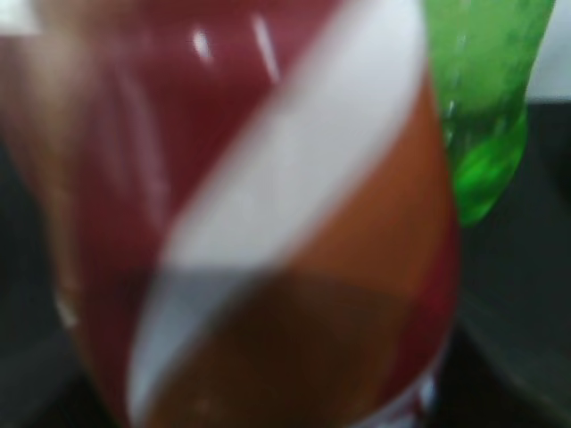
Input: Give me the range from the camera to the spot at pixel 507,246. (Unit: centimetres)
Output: 20.2 centimetres.
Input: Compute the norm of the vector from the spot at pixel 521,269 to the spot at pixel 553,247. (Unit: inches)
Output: 0.9 inches.
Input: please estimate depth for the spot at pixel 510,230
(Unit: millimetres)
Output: 210 millimetres.
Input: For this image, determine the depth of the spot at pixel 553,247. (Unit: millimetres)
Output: 200 millimetres.
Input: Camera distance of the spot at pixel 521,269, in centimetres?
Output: 19.1 centimetres.
